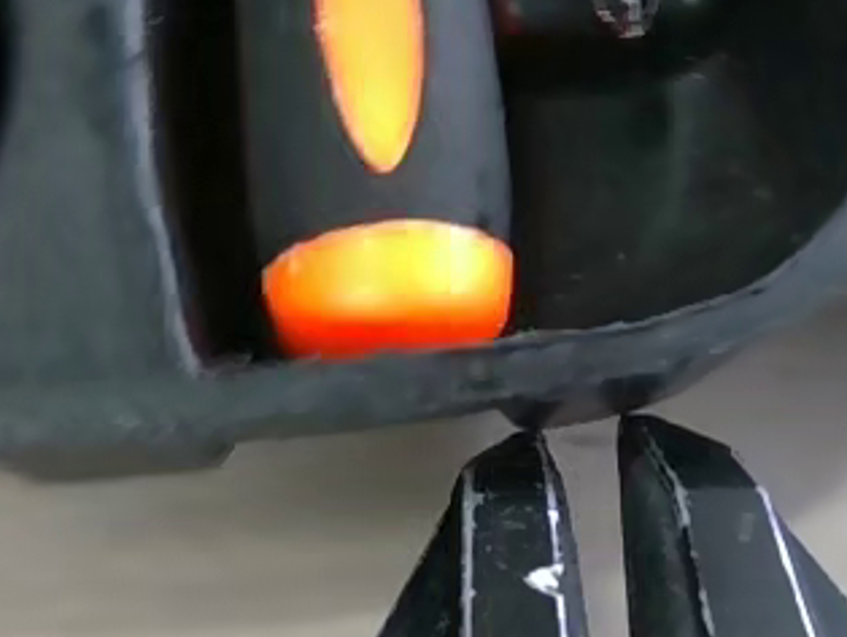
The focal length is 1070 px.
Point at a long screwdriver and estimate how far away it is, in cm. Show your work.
Pixel: (370, 93)
Edges: (242, 27), (487, 8)
Size in the image = sqrt((487 - 242)**2 + (27 - 8)**2) = 246 px
True size ~ 2.2 cm
Distance = focal length * true size / size in the image = 1070 * 2.2 / 246 = 9.6 cm
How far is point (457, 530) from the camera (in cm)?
7.9
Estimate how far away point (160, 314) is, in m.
0.086
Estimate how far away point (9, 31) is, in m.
0.094
